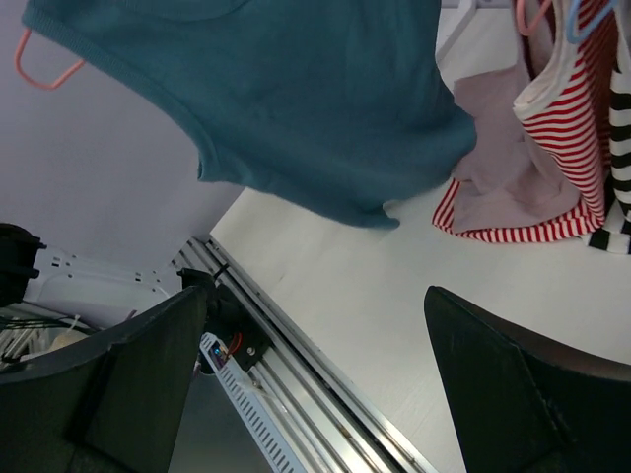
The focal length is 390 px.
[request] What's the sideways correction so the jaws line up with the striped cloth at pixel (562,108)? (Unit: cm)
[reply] 20.9 right
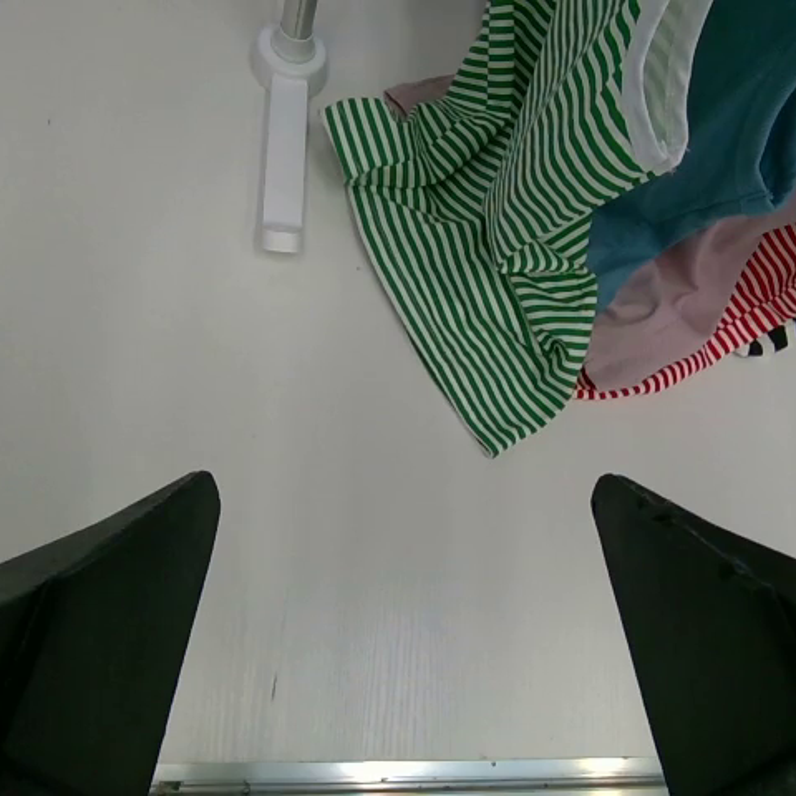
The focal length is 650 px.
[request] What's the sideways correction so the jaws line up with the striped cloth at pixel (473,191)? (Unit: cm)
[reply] 4.3 right
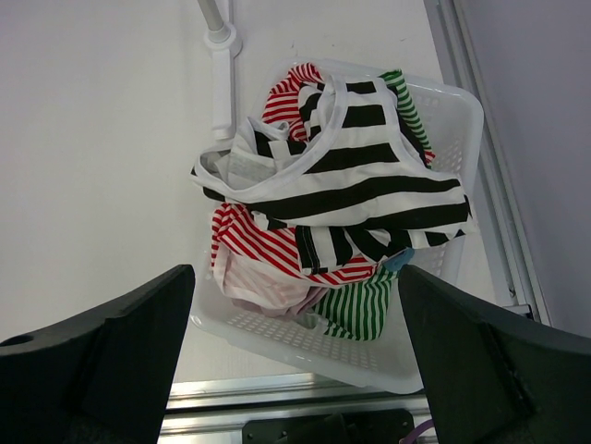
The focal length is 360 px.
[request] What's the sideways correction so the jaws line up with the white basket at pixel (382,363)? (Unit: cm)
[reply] 8.9 right
